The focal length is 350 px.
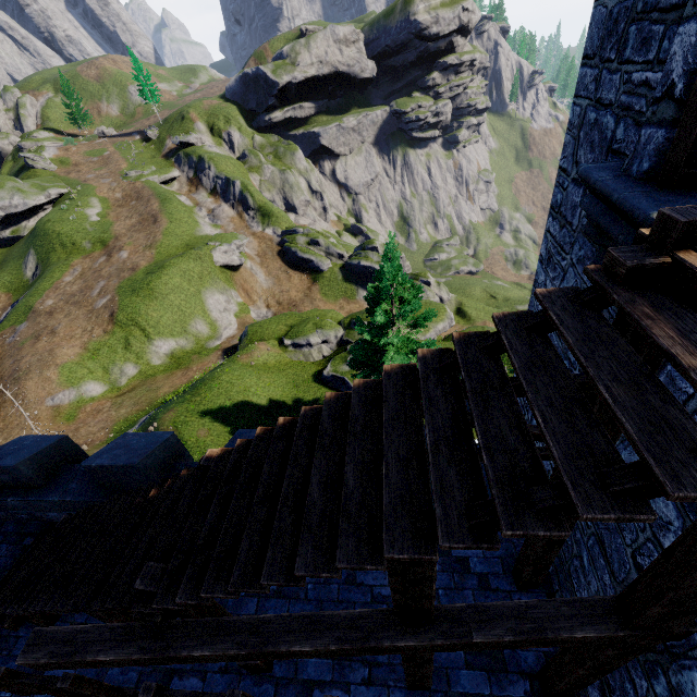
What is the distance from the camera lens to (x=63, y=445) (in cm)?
883

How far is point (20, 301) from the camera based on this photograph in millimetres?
36250

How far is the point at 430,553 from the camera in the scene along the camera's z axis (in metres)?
2.16

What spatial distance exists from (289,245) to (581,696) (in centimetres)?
4387

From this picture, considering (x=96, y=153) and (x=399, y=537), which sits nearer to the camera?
(x=399, y=537)

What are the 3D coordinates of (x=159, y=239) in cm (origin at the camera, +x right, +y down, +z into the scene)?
(-2152, -1246, 3969)

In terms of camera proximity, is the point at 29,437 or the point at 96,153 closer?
the point at 29,437

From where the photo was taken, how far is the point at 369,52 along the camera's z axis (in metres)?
65.8

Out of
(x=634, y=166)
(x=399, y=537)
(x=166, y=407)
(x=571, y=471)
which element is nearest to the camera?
(x=571, y=471)

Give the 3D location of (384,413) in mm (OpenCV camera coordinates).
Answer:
(322, 573, 3080)

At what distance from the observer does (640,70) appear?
374 centimetres

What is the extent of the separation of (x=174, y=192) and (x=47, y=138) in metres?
28.7

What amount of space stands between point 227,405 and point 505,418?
23.0 meters

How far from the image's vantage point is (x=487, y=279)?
68.4 meters

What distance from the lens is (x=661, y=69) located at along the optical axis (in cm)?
341

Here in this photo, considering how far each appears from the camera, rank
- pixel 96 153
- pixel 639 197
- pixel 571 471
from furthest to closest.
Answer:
1. pixel 96 153
2. pixel 639 197
3. pixel 571 471

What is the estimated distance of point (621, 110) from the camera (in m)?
4.11

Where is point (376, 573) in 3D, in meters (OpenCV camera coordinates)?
(0.55, 4.44, 6.88)

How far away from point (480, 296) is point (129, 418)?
54.9 meters

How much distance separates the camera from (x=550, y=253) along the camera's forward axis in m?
6.41

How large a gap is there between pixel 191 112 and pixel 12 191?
30.5 m

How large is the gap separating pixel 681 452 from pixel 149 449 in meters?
8.70

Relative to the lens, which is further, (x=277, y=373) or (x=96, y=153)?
(x=96, y=153)
